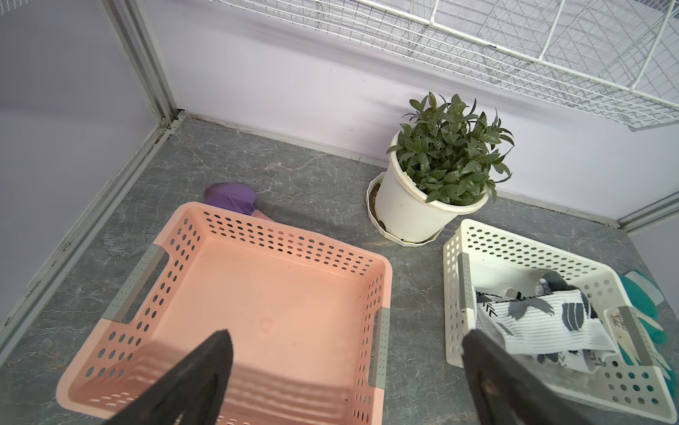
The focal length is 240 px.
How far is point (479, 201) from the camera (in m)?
0.340
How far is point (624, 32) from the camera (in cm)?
33.6
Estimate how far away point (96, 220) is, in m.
0.377
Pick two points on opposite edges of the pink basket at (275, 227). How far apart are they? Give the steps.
Real size ~ 30.7 cm
Edges: (107, 307), (389, 324)
Size in the image = sqrt((389 - 107)**2 + (324 - 307)**2) = 283 px
